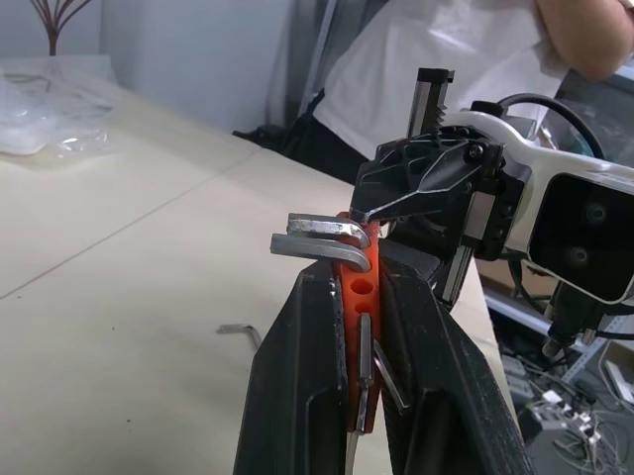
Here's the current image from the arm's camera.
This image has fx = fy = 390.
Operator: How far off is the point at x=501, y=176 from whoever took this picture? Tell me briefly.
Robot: 14.8 cm.
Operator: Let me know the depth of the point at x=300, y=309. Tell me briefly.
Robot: Estimated at 6.9 cm.
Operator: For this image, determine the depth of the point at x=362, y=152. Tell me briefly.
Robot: Roughly 79.8 cm.
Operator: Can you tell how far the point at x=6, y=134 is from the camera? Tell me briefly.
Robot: I'd estimate 41.4 cm.
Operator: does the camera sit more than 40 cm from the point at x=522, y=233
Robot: no
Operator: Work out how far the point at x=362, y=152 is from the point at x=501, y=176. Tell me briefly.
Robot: Best guess: 66.8 cm.
